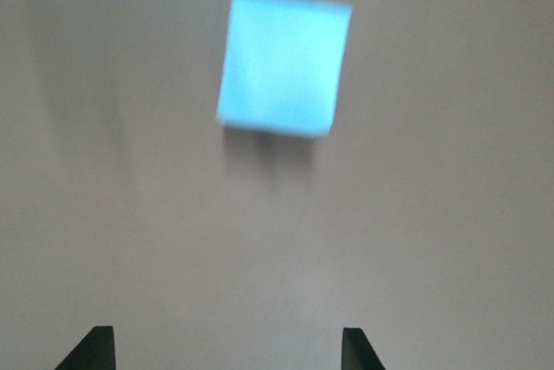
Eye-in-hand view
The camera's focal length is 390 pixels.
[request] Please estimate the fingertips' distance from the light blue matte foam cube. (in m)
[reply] roughly 0.151 metres
